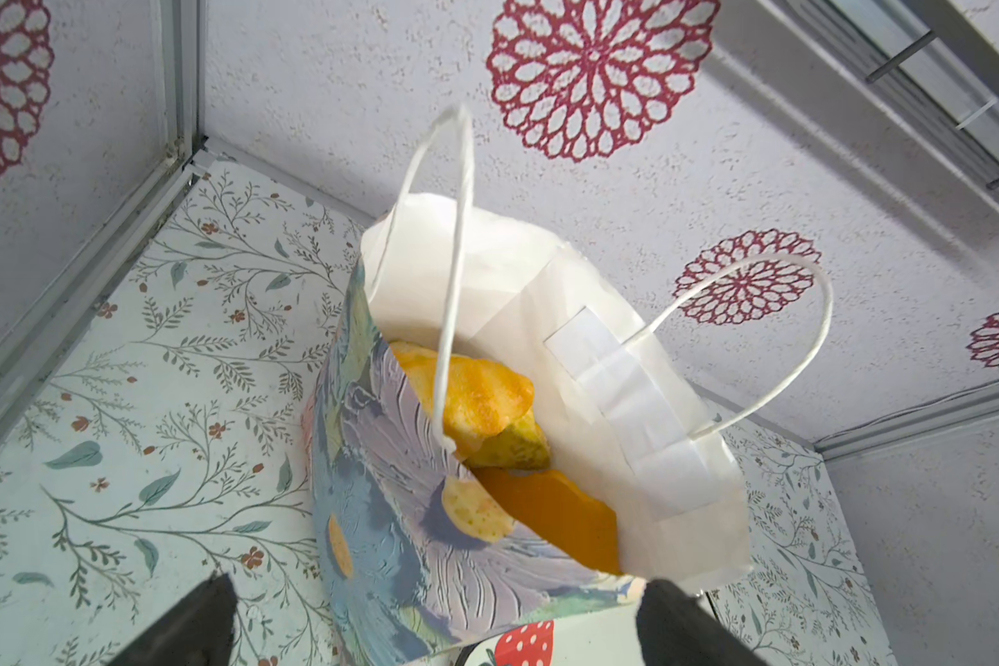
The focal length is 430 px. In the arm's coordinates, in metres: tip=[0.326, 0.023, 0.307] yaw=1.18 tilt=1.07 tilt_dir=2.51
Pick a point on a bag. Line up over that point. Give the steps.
Bag: at (427, 587)
Spot straight below the gripper: (265, 635)
Error right in the picture ≈ 0.045 m
Error up in the picture ≈ 0.014 m
Picture right, in the arm's axes = (cos(yaw), sin(yaw)) = (cos(1.18), sin(1.18)) = (0.381, 0.925)
Picture up, in the arm's axes = (-sin(yaw), cos(yaw)) = (-0.925, 0.381)
Move = error right × picture right + error up × picture up = 0.045 × (0.381, 0.925) + 0.014 × (-0.925, 0.381) = (0.004, 0.047) m
Target = tip + move = (0.326, 0.023) + (0.004, 0.047) = (0.330, 0.070) m
Length of the move = √(0.004² + 0.047²) = 0.047 m
Lined up to begin with (within 0.02 m)? 0.047 ≥ 0.02, so no
